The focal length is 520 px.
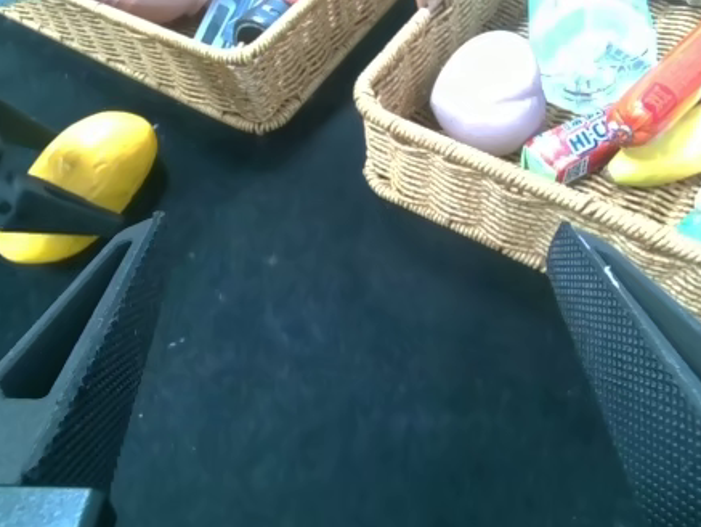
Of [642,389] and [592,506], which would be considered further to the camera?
[592,506]

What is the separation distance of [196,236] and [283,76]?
119 mm

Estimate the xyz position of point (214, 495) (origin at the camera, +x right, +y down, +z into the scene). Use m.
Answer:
(-0.066, 0.111, 0.246)

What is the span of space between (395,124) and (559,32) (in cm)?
11.6

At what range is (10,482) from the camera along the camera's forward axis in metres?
0.06

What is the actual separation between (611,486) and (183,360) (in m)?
0.22

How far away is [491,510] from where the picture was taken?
0.23 m

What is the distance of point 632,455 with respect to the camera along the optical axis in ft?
0.31

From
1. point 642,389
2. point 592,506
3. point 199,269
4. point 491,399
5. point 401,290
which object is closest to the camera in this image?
point 642,389

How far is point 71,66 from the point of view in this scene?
422 millimetres

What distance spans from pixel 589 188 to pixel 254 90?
8.25 inches

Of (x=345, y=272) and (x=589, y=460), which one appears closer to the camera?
(x=589, y=460)

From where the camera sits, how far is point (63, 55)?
16.97 inches

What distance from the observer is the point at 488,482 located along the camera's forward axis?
237mm

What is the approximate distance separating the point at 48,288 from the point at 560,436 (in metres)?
0.30

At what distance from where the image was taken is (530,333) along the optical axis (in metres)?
0.27

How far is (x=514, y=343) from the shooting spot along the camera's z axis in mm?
267

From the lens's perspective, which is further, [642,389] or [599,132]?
[599,132]

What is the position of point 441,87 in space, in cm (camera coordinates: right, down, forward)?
(5.3, -10.2, 30.5)

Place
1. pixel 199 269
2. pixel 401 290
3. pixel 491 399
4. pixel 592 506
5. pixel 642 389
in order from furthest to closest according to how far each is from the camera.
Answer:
pixel 199 269 > pixel 401 290 > pixel 491 399 > pixel 592 506 > pixel 642 389

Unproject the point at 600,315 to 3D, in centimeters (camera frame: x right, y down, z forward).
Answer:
(5.0, 1.0, 10.7)

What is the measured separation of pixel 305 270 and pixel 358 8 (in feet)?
0.66

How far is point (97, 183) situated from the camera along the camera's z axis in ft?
1.01
